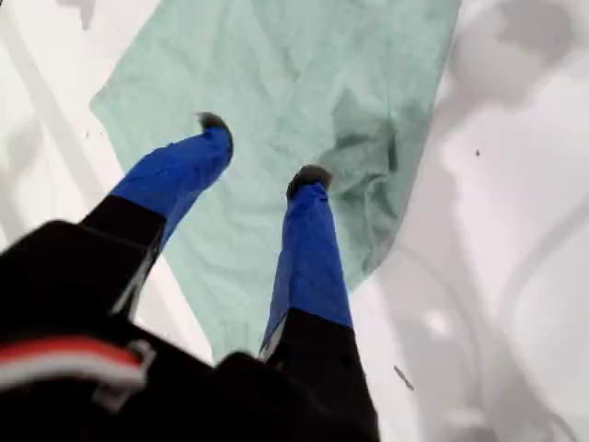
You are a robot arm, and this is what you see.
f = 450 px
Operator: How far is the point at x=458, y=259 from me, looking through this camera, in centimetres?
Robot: 28.4 cm.
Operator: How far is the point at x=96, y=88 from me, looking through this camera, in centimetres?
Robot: 43.6 cm.
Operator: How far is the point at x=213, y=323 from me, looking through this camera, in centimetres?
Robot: 38.7 cm.
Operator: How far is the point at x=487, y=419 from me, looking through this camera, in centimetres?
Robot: 28.0 cm.
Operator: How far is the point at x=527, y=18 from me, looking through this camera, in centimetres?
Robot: 23.5 cm.
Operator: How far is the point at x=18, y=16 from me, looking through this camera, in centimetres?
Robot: 49.3 cm.
